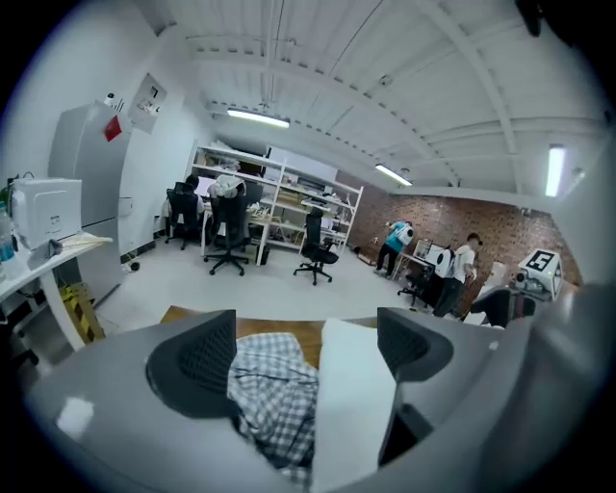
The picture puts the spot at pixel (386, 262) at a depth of 2.9 metres.
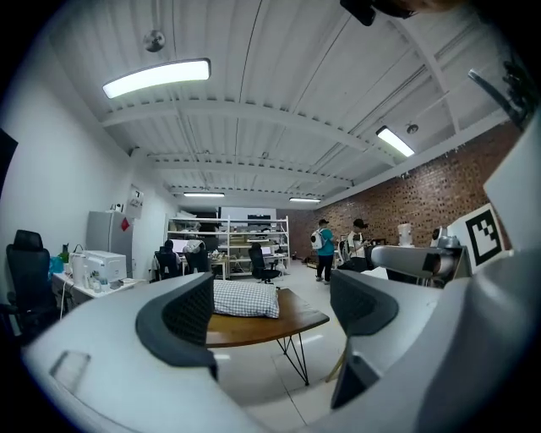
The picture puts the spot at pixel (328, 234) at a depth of 3.0 metres.
